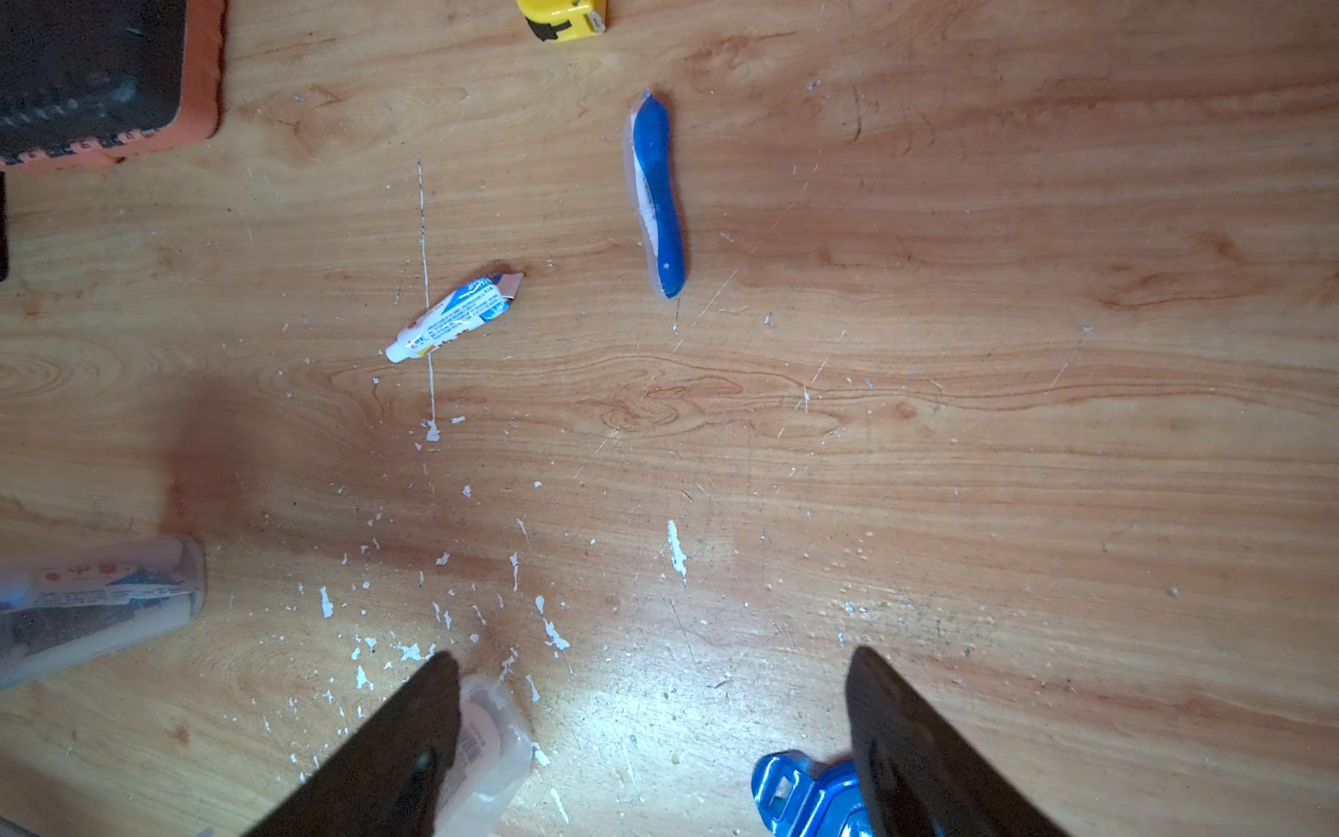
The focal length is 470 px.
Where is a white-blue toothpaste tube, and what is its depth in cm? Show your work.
Pixel: (455, 317)
Endpoints: (385, 355), (521, 278)
Apparent span = √((521 − 385)² + (355 − 278)²) = 156 px
Real span ≈ 10.1 cm
Depth = focal length × real span ÷ apparent span = 470 × 10.1 ÷ 156 = 30.4 cm
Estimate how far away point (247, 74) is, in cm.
34.7
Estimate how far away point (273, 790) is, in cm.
31.4
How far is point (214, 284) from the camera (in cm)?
34.5
